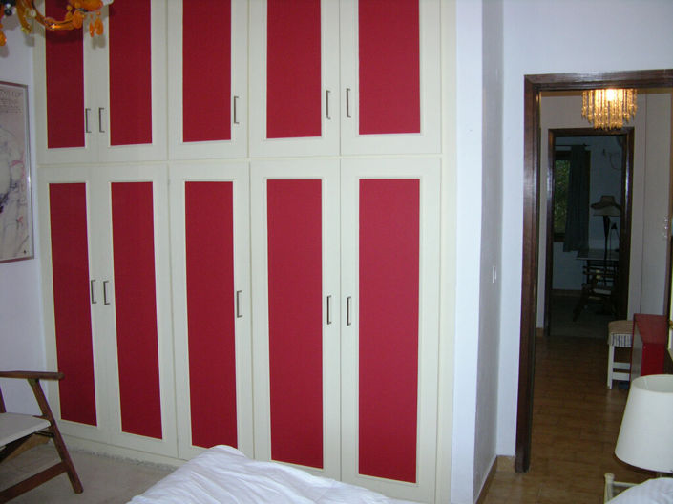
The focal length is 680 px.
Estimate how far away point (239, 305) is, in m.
3.42
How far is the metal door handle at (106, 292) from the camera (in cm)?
378.4
